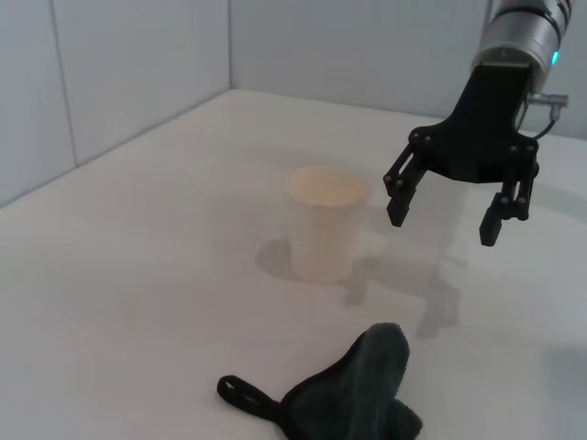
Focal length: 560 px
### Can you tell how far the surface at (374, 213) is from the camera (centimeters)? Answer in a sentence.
The z-distance from the camera to the surface at (374, 213) is 58.2 cm.

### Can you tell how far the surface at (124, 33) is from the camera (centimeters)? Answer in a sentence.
The z-distance from the camera to the surface at (124, 33) is 66.2 cm.

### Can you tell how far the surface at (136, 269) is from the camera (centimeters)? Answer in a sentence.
The z-distance from the camera to the surface at (136, 269) is 47.2 cm.

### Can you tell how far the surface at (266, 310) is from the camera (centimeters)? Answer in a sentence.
The z-distance from the camera to the surface at (266, 310) is 43.3 cm.

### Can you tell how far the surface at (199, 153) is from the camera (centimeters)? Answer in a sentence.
The z-distance from the camera to the surface at (199, 153) is 69.8 cm.

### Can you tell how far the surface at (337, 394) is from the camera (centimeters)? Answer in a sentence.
The z-distance from the camera to the surface at (337, 394) is 35.5 cm.

